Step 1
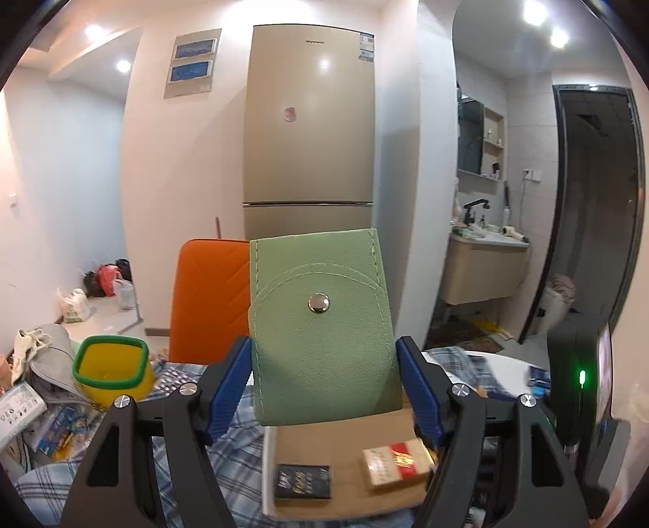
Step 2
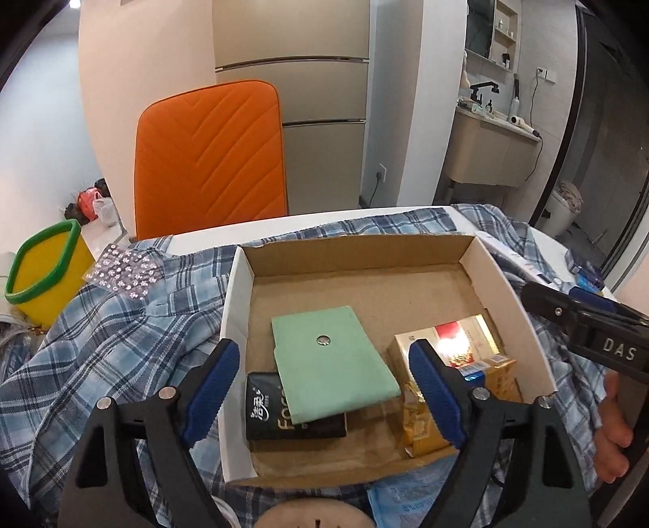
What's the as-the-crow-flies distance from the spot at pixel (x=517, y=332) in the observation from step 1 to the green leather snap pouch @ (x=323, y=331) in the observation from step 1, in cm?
225.6 cm
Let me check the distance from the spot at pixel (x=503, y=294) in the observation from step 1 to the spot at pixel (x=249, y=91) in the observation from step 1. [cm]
Best guess: 195.9 cm.
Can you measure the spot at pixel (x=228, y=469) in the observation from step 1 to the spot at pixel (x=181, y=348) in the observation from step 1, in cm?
47.9 cm or so.
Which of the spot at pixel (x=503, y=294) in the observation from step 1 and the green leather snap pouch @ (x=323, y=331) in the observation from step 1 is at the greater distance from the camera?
The spot at pixel (x=503, y=294) in the observation from step 1, I'd say.
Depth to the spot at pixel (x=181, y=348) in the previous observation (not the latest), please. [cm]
Close to 61.0 cm.
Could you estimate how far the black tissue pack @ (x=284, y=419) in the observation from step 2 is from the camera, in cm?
The depth is 13.5 cm.
